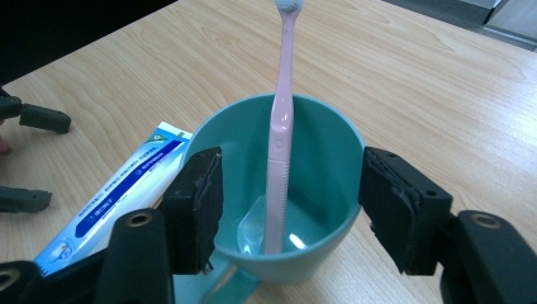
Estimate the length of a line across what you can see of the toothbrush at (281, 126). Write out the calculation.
Real span: about 1.1 cm
Edge pixels: (270, 126), (292, 127)
Span in pixels = sqrt((292 - 270)^2 + (127 - 126)^2) = 22 px
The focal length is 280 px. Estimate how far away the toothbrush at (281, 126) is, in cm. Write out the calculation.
Distance = focal length * real span / span in pixels = 280 * 1.1 / 22 = 14.0 cm
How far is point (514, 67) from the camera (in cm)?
27.7
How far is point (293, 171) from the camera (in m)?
0.195
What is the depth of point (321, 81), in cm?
29.6
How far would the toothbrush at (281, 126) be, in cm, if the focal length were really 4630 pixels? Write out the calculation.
Distance = focal length * real span / span in pixels = 4630 * 1.1 / 22 = 231.5 cm
